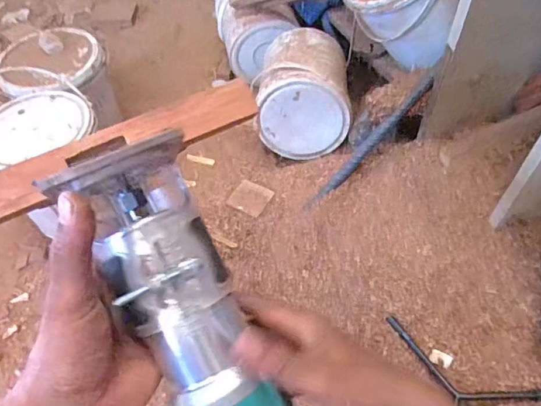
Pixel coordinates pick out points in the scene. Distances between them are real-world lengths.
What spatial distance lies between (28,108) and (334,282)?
1.908ft

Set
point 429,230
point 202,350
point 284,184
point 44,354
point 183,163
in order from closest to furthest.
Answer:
1. point 44,354
2. point 202,350
3. point 429,230
4. point 284,184
5. point 183,163

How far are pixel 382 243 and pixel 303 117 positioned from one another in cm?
28.0

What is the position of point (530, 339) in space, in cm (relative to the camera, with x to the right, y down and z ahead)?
(38.9, 20.4, 65.8)

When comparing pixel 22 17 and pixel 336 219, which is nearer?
pixel 336 219

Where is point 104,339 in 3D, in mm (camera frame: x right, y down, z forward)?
(-90, 74, 252)

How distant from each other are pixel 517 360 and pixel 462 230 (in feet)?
0.667

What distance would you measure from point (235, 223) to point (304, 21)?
18.98 inches

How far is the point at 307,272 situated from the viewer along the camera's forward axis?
0.753 metres

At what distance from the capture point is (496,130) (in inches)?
30.09

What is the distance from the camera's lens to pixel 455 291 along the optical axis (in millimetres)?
688

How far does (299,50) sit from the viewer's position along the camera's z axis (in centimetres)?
87.6

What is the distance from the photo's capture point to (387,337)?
2.232ft

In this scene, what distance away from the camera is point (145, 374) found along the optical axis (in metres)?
0.286

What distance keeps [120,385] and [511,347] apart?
604mm

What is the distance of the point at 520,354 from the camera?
0.651m

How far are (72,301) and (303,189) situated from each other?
2.100 ft

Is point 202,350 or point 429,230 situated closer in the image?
point 202,350

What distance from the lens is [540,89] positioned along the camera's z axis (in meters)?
0.797

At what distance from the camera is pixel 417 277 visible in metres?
0.703

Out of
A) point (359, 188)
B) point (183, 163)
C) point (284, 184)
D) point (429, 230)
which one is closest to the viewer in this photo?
point (429, 230)

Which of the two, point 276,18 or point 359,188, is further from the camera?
point 276,18

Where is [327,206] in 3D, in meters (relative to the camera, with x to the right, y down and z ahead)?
(0.099, 0.007, 0.785)
